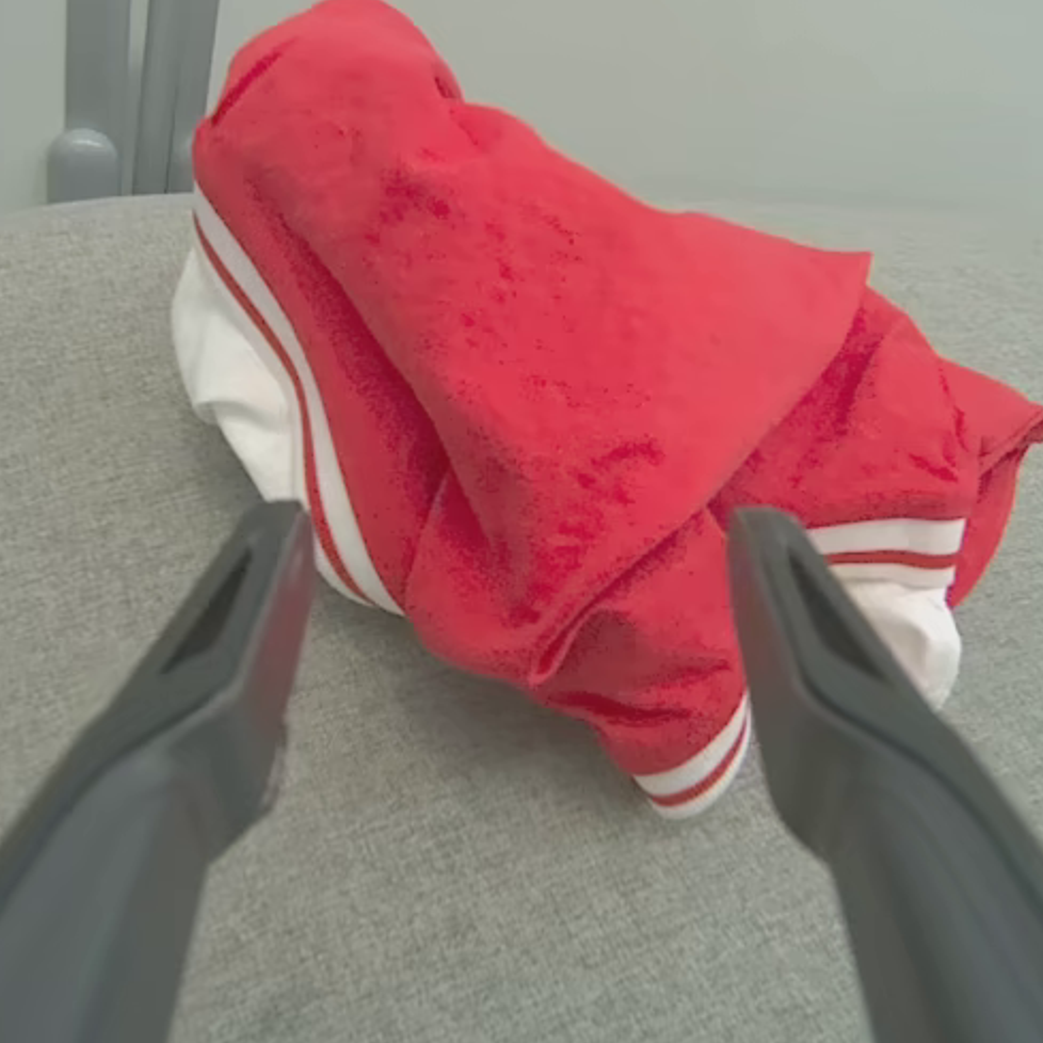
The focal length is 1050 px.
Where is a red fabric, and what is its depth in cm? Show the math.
Position in the image: (611, 370)
Endpoints: (417, 627), (669, 214)
Apparent span = sqrt((669 - 417)^2 + (627 - 214)^2) = 484 px
True span ≈ 9.1 cm
Depth = focal length * true span / apparent span = 1050 * 9.1 / 484 = 19.7 cm
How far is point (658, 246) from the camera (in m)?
0.19
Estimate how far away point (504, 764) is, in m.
0.21
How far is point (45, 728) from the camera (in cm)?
21.0
